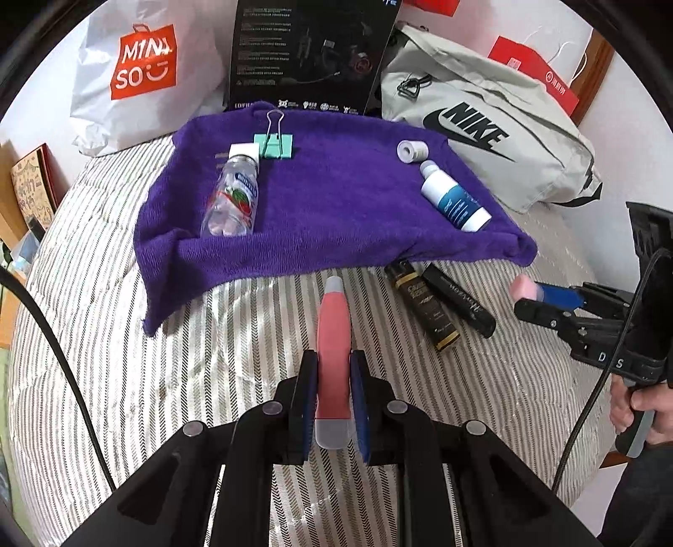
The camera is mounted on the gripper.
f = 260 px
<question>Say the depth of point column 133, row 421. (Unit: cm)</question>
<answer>~11.0 cm</answer>
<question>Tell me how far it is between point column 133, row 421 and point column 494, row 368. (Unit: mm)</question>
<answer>~269 mm</answer>
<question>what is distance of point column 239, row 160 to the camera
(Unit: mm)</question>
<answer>~189 mm</answer>
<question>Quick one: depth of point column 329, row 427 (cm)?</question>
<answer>~10.6 cm</answer>
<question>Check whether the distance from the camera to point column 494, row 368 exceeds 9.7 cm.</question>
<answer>yep</answer>
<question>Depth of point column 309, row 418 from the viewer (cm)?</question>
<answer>~8.0 cm</answer>
